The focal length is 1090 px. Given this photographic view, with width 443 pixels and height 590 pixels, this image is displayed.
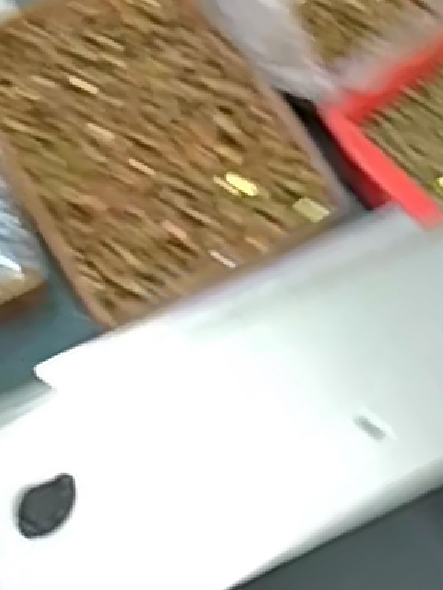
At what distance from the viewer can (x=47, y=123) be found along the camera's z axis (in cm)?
62.0

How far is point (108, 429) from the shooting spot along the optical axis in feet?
1.365

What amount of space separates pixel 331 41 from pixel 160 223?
0.151 metres

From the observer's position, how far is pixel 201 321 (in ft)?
1.386

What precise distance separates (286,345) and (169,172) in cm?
20.9

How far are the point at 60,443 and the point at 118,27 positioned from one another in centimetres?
31.0

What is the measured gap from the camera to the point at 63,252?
0.576 metres

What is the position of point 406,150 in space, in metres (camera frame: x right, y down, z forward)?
(0.103, -0.080, 0.597)

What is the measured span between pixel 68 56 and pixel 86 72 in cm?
1.5

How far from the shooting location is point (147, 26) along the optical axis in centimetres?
64.1

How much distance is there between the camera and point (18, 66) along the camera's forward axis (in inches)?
24.70

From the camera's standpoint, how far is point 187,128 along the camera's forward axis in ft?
2.017

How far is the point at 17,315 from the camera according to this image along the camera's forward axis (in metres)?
0.562

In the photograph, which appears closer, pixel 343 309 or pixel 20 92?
pixel 343 309

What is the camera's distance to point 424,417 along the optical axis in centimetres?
41.4

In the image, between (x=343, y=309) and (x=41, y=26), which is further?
(x=41, y=26)

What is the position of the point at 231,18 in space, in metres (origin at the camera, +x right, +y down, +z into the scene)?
(0.005, -0.155, 0.601)

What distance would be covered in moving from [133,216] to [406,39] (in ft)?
0.587

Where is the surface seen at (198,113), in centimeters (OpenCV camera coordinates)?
(-1.4, -10.4, 61.8)

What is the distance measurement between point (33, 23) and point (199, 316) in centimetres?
28.6
